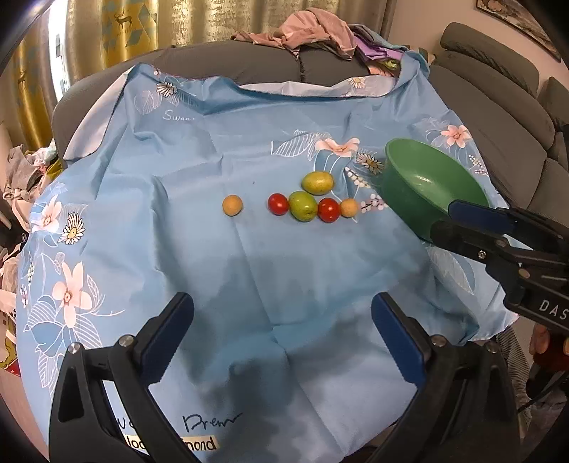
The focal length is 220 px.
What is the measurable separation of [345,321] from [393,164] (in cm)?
20.8

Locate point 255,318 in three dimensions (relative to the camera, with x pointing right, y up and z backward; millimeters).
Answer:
(-29, -82, -197)

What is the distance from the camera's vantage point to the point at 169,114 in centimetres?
43.0

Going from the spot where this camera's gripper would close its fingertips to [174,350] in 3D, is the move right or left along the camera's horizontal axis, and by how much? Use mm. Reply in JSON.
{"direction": "left", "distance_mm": 50}

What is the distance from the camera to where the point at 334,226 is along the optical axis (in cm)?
27.8

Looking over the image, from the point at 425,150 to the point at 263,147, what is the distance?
0.302 metres

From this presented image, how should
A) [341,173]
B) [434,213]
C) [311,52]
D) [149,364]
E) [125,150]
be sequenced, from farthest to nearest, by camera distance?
[311,52] → [125,150] → [341,173] → [434,213] → [149,364]

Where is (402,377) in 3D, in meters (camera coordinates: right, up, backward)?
(0.114, -0.141, -0.156)

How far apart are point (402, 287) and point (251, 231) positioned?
184 mm

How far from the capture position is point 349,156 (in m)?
0.324

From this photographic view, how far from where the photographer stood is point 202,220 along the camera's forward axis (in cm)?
26.5

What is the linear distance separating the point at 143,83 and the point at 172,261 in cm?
47.6

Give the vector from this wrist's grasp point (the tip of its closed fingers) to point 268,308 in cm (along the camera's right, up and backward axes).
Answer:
(-1.6, -4.0, -7.4)

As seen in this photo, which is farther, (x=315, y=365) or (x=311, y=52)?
(x=311, y=52)

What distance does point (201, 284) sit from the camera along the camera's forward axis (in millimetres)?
211

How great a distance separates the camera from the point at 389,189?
271 mm

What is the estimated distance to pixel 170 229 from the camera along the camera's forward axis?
0.247m

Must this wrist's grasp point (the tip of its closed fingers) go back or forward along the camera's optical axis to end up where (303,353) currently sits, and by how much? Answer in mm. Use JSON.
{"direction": "forward", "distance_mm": 21}

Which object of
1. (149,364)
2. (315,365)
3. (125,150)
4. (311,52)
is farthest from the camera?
(311,52)

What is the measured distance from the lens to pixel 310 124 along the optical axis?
44.9 centimetres

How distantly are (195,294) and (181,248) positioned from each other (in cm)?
6.3

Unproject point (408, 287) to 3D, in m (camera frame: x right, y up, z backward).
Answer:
(0.133, -0.059, -0.204)

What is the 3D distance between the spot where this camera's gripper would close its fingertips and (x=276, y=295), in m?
0.090

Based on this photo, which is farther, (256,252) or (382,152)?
(382,152)

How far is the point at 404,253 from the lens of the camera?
22.5 centimetres

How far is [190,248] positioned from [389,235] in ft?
0.789

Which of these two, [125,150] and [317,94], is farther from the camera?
[317,94]
